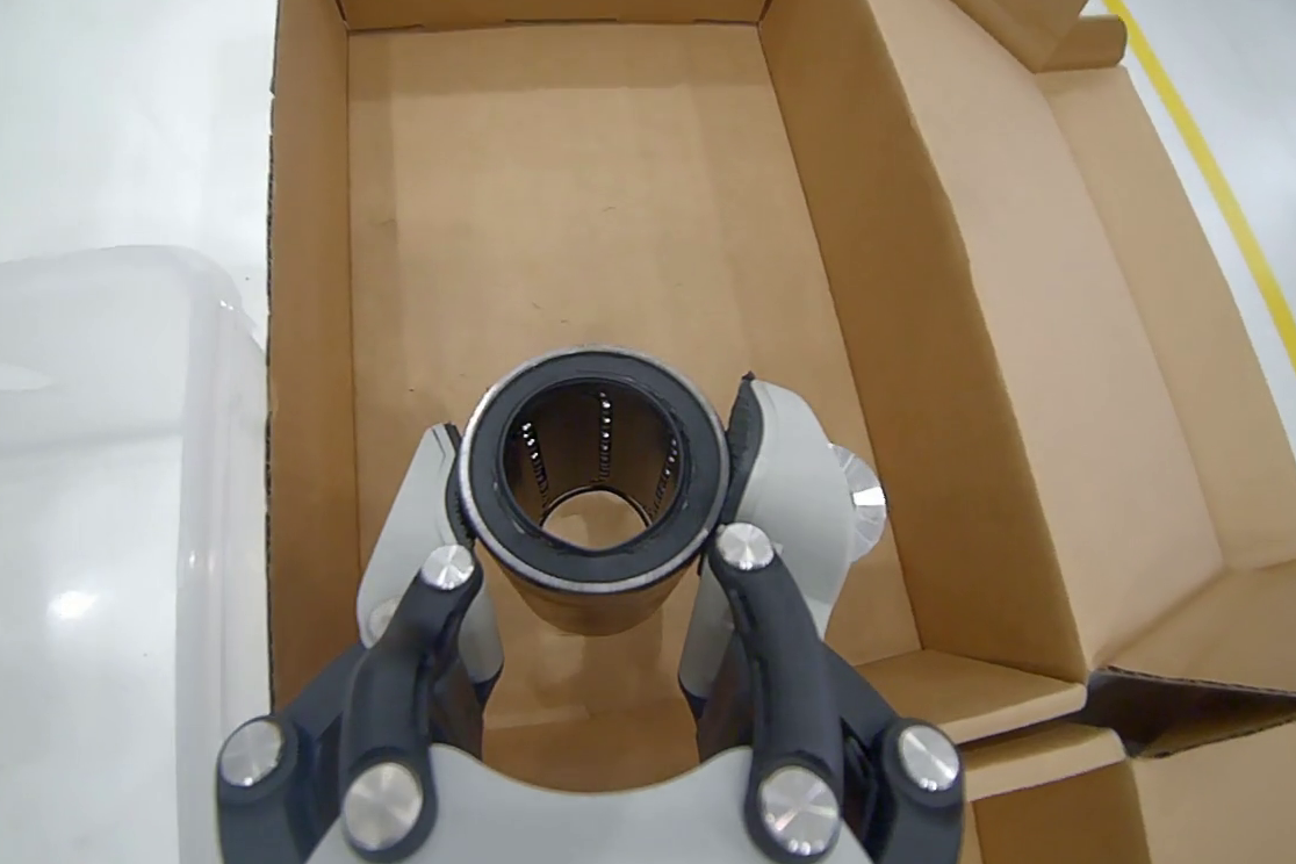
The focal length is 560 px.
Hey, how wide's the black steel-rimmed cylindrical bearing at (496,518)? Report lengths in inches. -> 1.9in.
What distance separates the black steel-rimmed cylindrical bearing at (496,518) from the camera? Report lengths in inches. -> 4.0in.
